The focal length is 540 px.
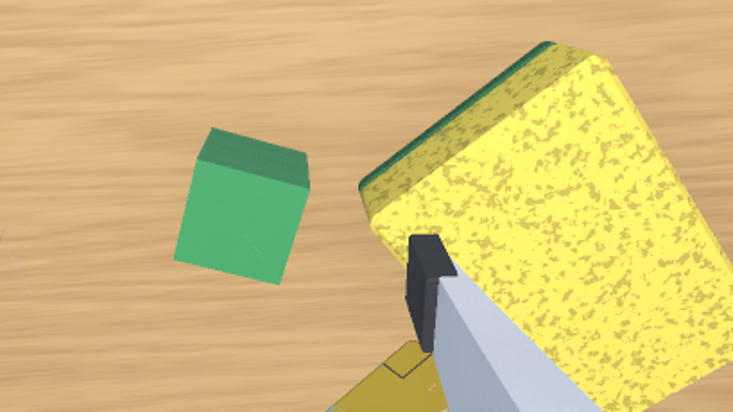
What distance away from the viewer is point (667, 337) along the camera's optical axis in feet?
0.58

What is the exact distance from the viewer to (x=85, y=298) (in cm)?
18.1

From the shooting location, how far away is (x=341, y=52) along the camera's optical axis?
160 millimetres

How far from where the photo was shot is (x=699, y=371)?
18.6cm

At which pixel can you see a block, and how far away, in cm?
(244,206), 14.3 cm

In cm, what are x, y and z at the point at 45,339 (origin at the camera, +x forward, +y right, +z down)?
(18.6, -11.6, 4.8)

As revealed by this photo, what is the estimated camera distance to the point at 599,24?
0.17m

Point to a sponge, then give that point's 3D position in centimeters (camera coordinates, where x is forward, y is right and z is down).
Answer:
(572,230), at (15.9, 5.6, 0.7)

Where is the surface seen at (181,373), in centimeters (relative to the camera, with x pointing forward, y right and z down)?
(19.9, -6.9, 6.3)

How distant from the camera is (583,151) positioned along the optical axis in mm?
149

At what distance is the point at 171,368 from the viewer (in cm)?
19.8

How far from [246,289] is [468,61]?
0.10 m

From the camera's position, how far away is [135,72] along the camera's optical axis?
154 millimetres
